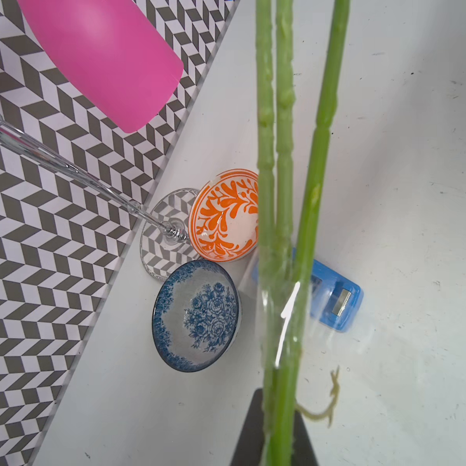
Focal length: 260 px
width of the blue bowl at [195, 311]? (Unit: centimeters)
11.1 centimeters
